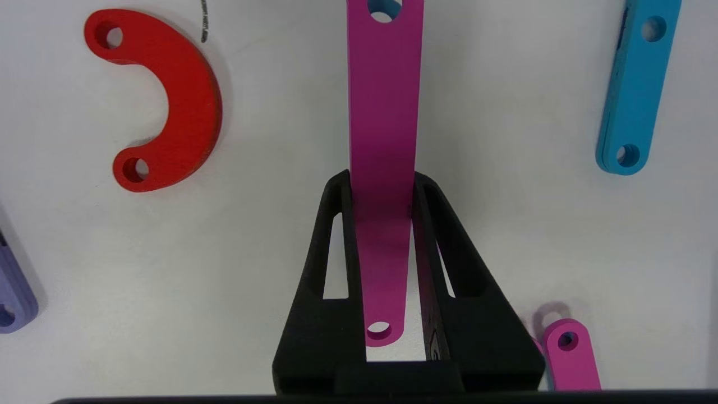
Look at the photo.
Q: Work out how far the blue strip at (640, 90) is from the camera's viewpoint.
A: ~15 cm
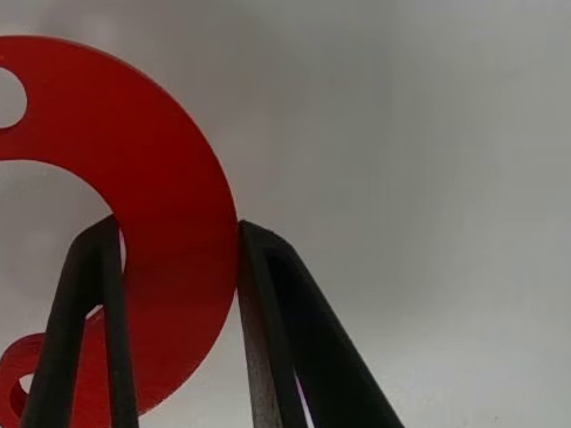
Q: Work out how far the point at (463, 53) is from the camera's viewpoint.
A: ~15 cm
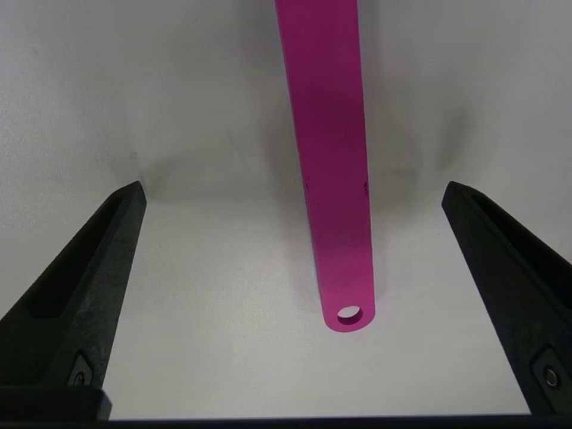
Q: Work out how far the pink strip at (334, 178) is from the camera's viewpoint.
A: ~12 cm
